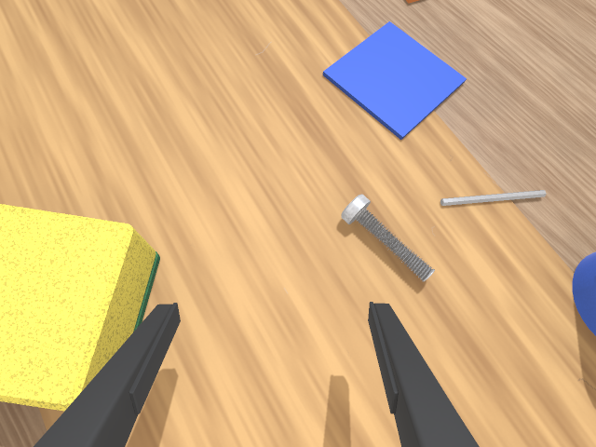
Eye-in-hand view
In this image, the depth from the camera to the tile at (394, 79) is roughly 8.6 inches.
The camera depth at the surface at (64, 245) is 5.3 inches.
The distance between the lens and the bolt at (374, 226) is 7.0 inches.
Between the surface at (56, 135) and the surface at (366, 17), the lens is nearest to the surface at (56, 135).
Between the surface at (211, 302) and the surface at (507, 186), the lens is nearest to the surface at (211, 302).
